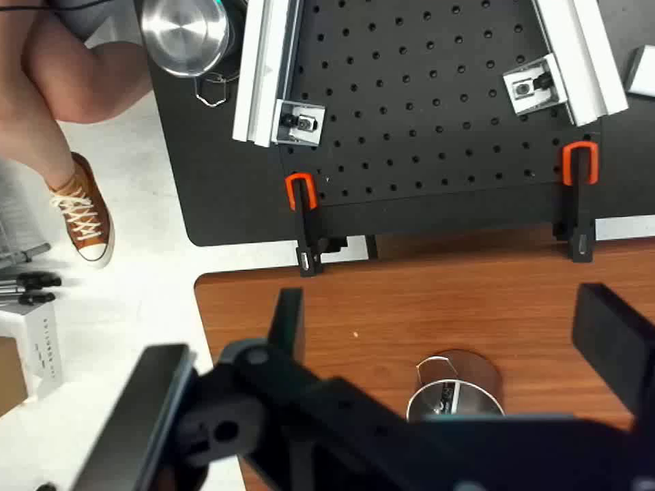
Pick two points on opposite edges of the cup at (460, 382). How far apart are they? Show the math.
Physical size ≈ 9.1 cm
Endpoints: (416, 385), (502, 380)
Apparent size = √((502 - 416)² + (385 - 380)²) = 86 px
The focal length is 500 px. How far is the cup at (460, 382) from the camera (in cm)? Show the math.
Distance from the camera = focal length × physical size / apparent size = 500 × 9.1 / 86 = 52.9 cm
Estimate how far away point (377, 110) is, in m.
0.494
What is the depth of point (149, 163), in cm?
158.4
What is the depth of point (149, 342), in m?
1.805
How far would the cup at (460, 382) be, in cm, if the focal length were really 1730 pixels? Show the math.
Distance from the camera = focal length × physical size / apparent size = 1730 × 9.1 / 86 = 183.1 cm
